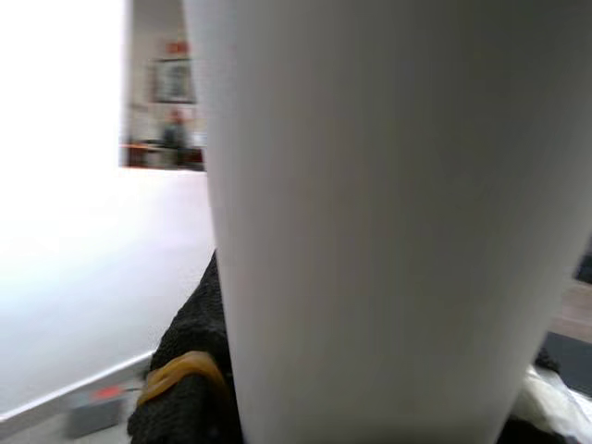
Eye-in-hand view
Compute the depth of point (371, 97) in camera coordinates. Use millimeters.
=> I'd say 42 mm.
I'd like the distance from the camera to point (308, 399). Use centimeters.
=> Approximately 5.2 cm.
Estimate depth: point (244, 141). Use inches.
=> 1.8 in, roughly.
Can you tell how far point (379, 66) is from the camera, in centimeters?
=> Somewhere near 4.1 cm.
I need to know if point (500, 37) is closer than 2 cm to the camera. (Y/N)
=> N
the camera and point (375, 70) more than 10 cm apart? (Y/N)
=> N
